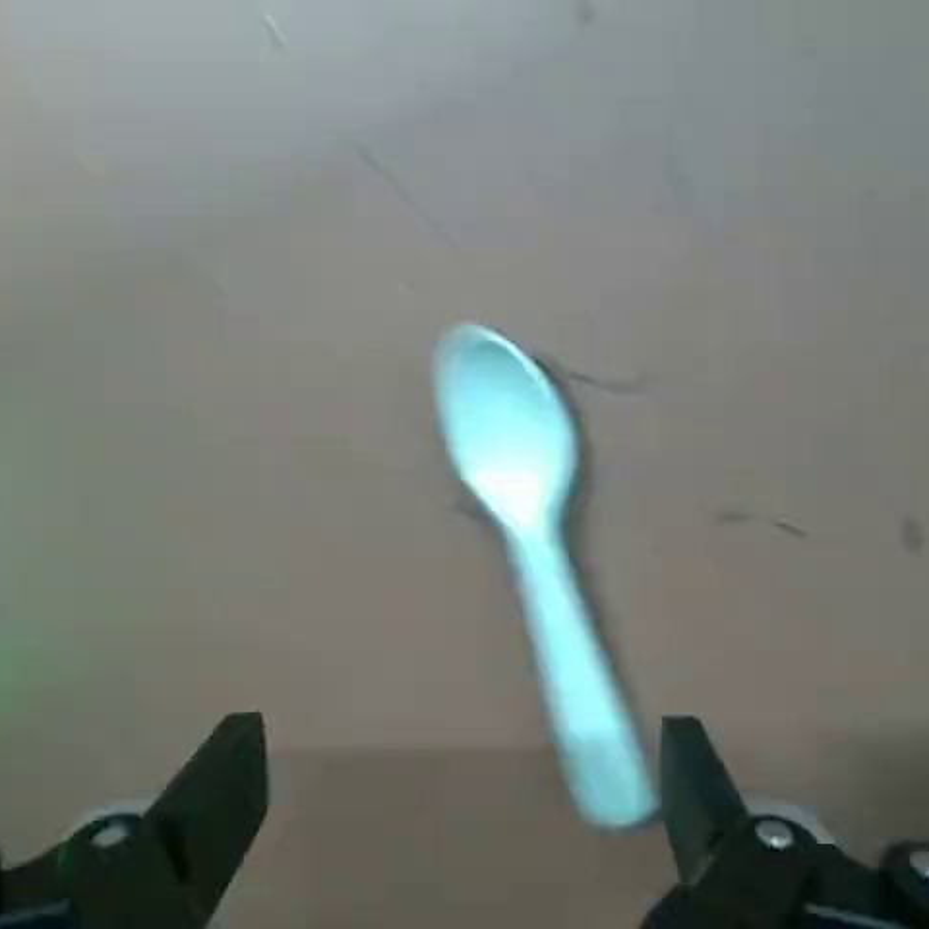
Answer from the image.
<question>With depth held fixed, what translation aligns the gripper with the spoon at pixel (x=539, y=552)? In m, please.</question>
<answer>0.017 m right and 0.023 m up</answer>
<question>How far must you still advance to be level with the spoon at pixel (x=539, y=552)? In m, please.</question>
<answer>roughly 0.063 m</answer>
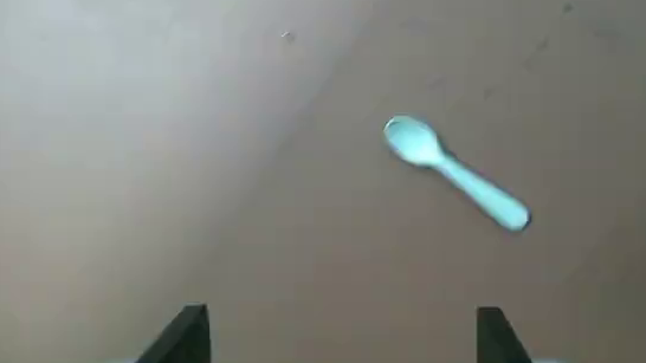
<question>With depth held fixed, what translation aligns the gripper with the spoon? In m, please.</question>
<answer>0.084 m right and 0.004 m up</answer>
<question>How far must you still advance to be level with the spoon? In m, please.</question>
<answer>roughly 0.268 m</answer>
